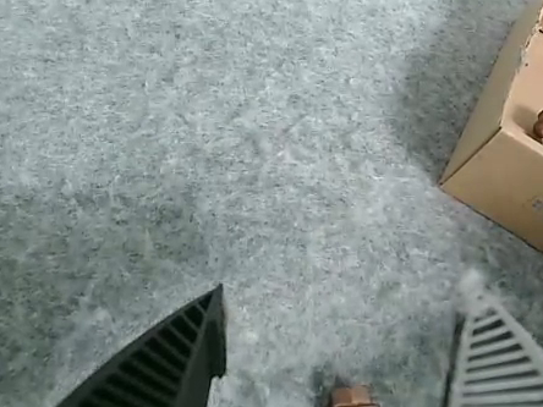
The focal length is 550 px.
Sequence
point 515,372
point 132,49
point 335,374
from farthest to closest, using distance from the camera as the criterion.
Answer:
1. point 132,49
2. point 335,374
3. point 515,372

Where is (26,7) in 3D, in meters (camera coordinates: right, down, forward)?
(-0.111, -0.088, 0.251)

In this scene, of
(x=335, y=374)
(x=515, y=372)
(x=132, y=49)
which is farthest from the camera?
(x=132, y=49)

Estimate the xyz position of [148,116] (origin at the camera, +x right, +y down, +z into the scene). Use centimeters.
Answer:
(-5.3, -3.8, 24.0)

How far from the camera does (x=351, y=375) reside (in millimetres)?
207

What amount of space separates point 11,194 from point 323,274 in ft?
0.409

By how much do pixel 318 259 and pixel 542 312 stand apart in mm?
102

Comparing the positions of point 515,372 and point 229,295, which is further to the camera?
point 229,295

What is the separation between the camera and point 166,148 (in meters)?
0.234

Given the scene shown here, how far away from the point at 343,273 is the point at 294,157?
0.189 ft

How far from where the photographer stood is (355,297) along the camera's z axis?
0.223 m

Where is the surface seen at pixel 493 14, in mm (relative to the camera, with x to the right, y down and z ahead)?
(133, -113, 339)

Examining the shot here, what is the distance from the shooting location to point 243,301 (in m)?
0.210

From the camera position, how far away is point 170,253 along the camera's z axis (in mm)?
212

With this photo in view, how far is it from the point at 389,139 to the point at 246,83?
0.074 metres

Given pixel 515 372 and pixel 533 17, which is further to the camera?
pixel 533 17

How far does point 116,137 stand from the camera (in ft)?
0.757

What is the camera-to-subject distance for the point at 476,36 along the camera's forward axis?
32.4cm

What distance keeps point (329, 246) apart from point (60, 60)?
14.2 cm

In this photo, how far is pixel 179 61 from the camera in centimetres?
25.8

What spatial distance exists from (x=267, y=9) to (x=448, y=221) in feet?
0.466

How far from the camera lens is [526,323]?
237mm
